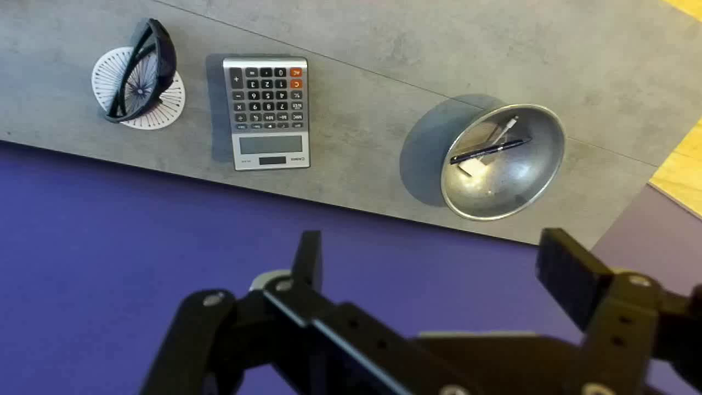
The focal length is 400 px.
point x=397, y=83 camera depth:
22.3 inches.
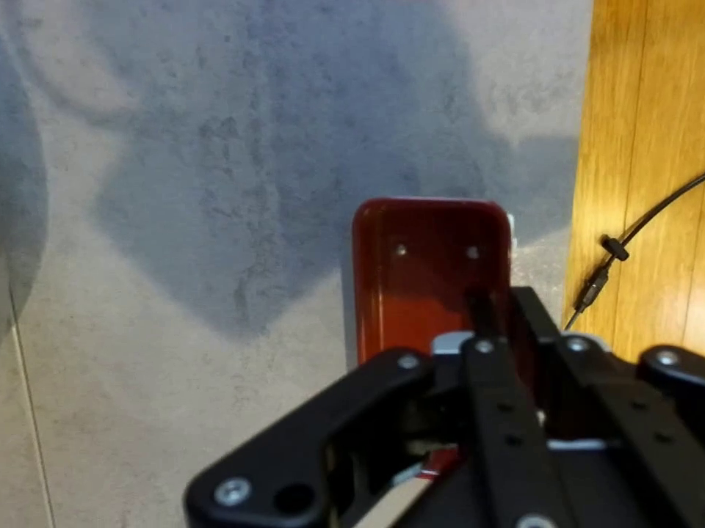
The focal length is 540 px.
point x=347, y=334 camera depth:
8.8 inches.
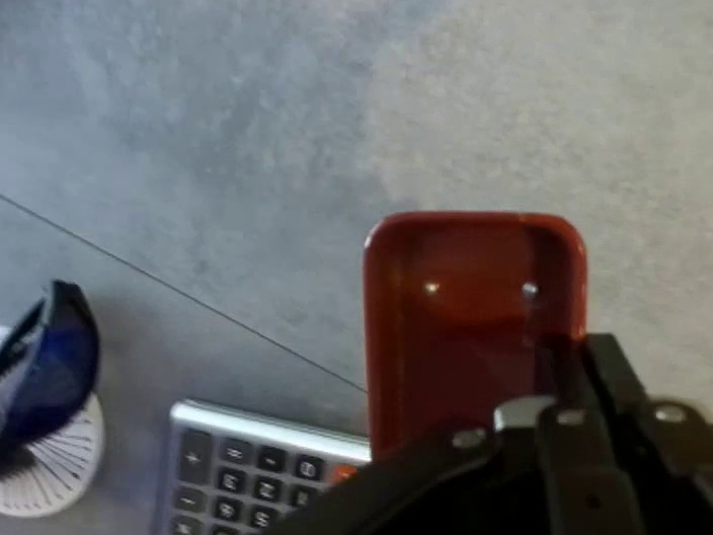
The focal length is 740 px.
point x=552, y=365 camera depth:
5.9 inches.
